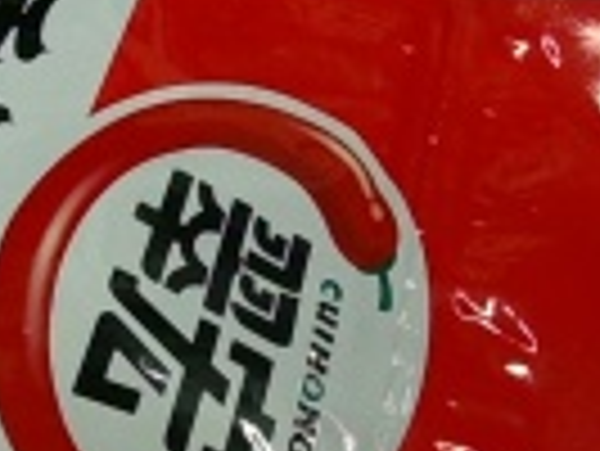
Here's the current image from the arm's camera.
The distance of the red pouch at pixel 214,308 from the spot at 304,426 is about 2 centimeters.
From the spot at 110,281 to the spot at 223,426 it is 3 centimeters.
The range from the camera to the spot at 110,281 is 14 centimeters.
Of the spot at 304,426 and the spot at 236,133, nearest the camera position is the spot at 304,426.
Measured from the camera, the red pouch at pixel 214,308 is 14 centimeters away.
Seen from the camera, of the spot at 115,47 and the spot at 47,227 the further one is the spot at 115,47.
